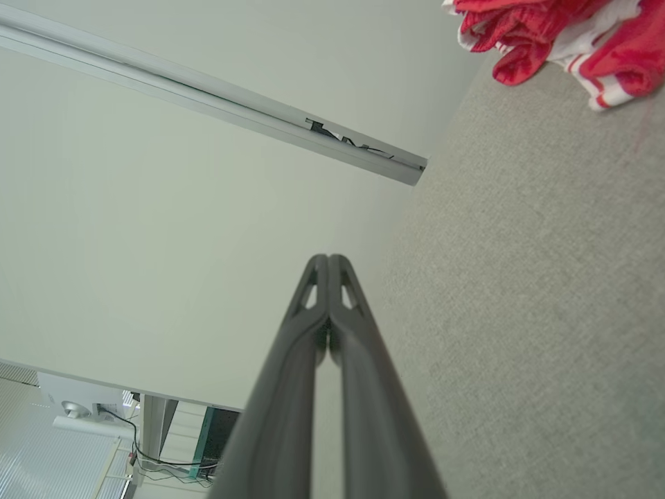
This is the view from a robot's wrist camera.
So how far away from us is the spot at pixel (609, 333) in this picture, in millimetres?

148 mm.

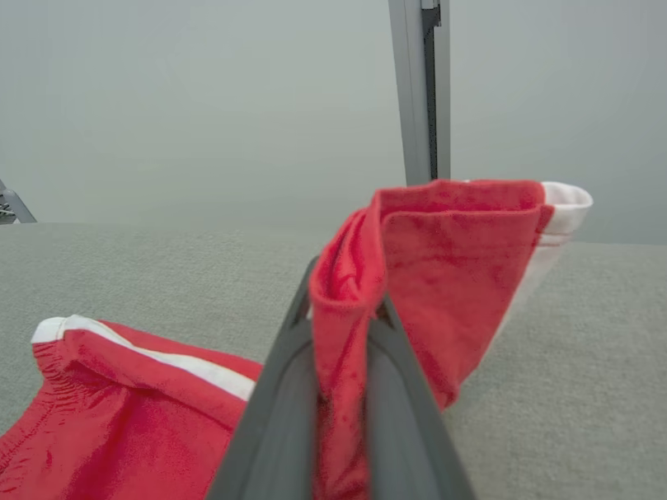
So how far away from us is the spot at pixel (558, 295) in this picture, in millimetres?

253 mm.

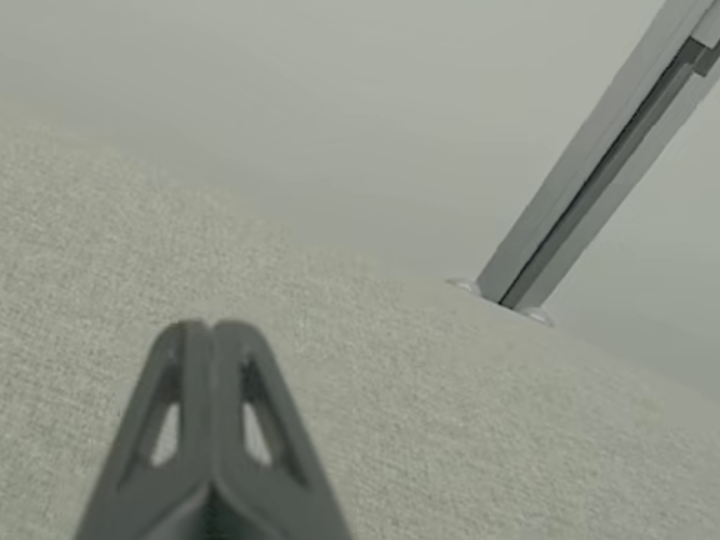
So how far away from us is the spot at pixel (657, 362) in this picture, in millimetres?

846 mm.

